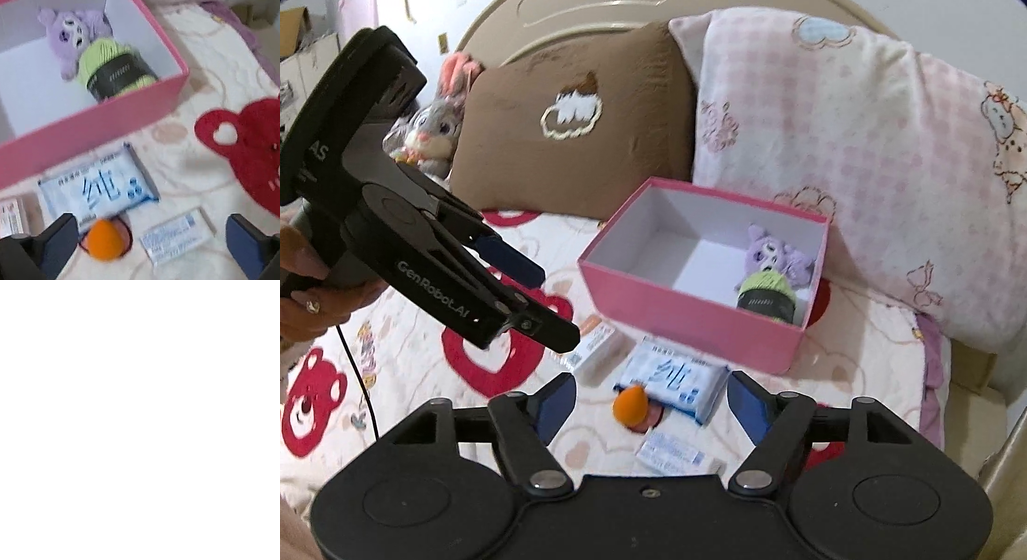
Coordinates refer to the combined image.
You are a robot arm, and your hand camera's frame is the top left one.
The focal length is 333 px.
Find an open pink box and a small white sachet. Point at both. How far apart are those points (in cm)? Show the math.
Open pink box: pixel (66, 152), depth ≈ 38.8 cm
Small white sachet: pixel (177, 235), depth ≈ 37.9 cm
Offset in the image plane ≈ 16.4 cm
Depth offset = 38.8 − 37.9 = 0.9 cm
Distance = √(offset in the image plane² + depth offset²) = √(16.4² + 0.9²) = 16.4 cm
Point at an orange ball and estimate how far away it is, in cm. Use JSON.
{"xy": [105, 239], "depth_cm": 35.1}
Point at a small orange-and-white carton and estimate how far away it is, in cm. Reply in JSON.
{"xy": [7, 219], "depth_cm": 34.6}
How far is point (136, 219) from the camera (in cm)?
40.1
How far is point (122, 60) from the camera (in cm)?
40.2
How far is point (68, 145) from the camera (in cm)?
37.5
